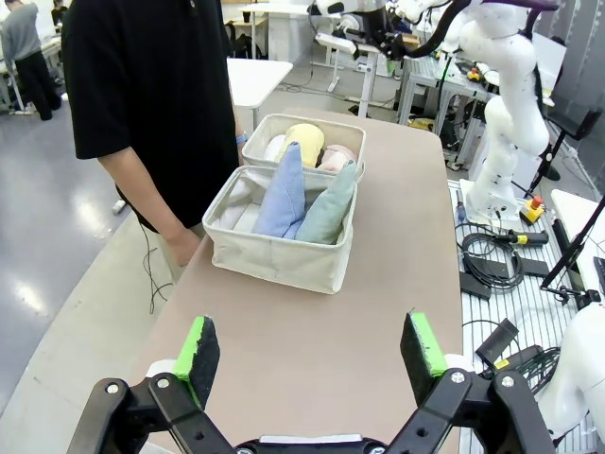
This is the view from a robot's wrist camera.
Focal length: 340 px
Which is closest to the camera between the surface at 416,130 and the surface at 250,281? Tell me briefly. Closer: the surface at 250,281
How far into the scene is the surface at 7,190, counting from the camera? Tell me briefly. Looks like 225 centimeters.
depth of the surface at 371,68
Tell me briefly. Looks like 233 centimeters.
dist the surface at 287,37 to the surface at 416,130? Tell me briefly. approx 323 centimeters
Tell me how far into the scene the surface at 487,239 sits, measured from the camera. Tell me briefly. The surface at 487,239 sits about 101 centimeters away.
